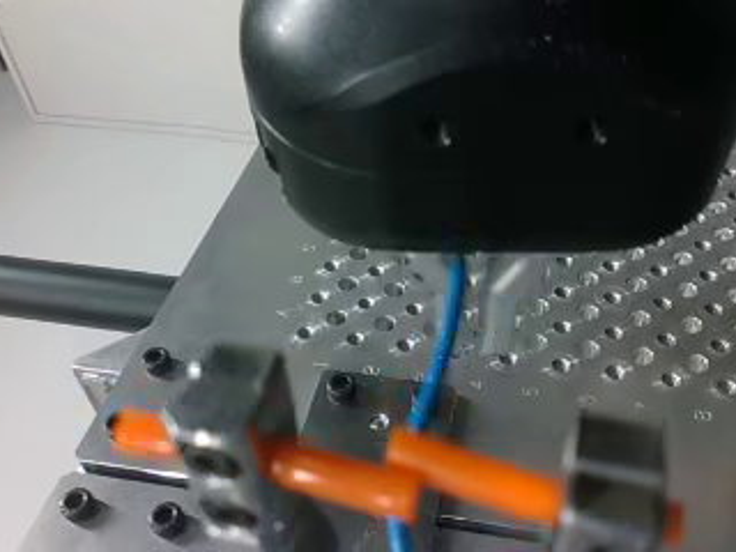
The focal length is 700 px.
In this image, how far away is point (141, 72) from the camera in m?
1.59

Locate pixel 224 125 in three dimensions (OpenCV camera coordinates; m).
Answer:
(-0.328, -0.346, 1.648)

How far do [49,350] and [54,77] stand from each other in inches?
28.49

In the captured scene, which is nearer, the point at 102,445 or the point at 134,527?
the point at 134,527

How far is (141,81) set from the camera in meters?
1.61

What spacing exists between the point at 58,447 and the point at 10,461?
6.9cm

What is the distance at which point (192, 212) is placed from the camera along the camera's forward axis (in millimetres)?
1489

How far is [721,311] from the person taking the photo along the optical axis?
27.7cm

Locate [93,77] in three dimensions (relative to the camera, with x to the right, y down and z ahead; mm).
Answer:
(-613, -446, 1637)

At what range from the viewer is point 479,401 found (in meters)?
0.25

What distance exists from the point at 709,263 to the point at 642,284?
0.112 ft

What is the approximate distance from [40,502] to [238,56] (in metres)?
0.94

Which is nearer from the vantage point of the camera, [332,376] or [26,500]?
[332,376]

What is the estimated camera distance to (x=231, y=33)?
1477mm

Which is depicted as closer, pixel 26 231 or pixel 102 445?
pixel 102 445

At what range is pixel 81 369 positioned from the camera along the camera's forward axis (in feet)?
0.98

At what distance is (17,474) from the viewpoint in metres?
1.08
